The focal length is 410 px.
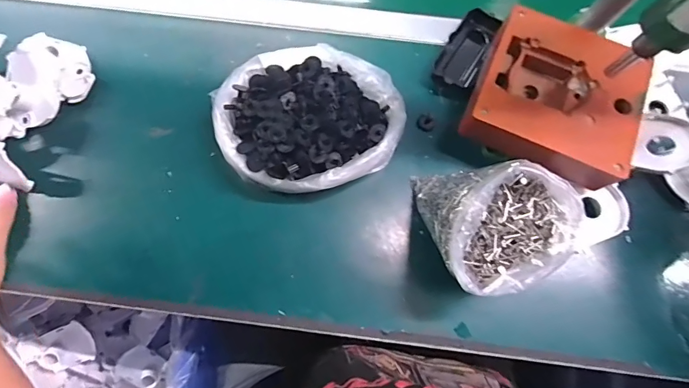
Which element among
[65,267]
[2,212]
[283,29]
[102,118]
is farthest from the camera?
[283,29]

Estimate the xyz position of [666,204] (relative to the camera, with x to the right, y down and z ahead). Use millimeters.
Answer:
(333, 9, 471)

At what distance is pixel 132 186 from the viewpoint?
0.424 metres

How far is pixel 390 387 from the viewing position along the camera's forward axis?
0.293 meters

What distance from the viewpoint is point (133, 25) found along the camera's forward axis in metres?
0.482

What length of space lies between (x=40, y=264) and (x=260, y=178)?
0.235 m

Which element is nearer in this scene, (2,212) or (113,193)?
(2,212)

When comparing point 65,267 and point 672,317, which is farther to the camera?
point 672,317

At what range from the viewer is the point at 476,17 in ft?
1.680

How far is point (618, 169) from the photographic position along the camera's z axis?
1.337 ft

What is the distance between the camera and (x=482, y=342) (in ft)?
1.385

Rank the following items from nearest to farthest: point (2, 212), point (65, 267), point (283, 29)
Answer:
point (2, 212), point (65, 267), point (283, 29)

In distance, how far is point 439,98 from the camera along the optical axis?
0.492m

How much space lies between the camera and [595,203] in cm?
45.2

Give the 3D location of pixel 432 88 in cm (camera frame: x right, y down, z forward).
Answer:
(10.2, -12.6, 49.5)

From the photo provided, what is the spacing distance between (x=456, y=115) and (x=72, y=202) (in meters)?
0.433

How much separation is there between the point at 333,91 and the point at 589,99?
253 mm

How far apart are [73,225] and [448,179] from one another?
0.386 metres

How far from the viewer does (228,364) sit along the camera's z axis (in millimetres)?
582

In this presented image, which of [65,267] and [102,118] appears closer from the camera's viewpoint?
[65,267]

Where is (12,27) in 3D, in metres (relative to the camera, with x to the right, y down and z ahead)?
(-0.400, -0.200, 0.449)

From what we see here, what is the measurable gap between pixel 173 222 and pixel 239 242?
0.073 m

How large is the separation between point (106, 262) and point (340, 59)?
1.091ft
